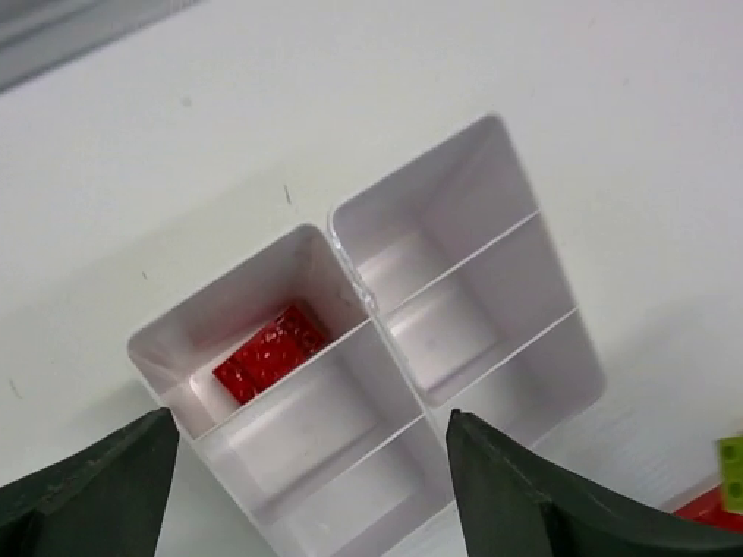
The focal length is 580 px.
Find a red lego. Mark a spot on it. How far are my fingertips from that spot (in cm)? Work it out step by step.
Where the fingertips would meet: pixel (309, 424), depth: about 14.9 cm
Red lego: pixel (273, 352), depth: about 34.1 cm
Ahead = object depth - fingertip depth = 34.1 - 14.9 = 19.2 cm
Right of the fingertips: about -3.0 cm
Down from the fingertips: about -1.8 cm
Straight-line distance = sqrt(ahead^2 + right^2 + down^2) = sqrt(19.2^2 + (-3.0)^2 + (-1.8)^2) = 19.5 cm
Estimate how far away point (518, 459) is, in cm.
10.6
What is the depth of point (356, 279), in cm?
25.0
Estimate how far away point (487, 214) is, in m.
0.309
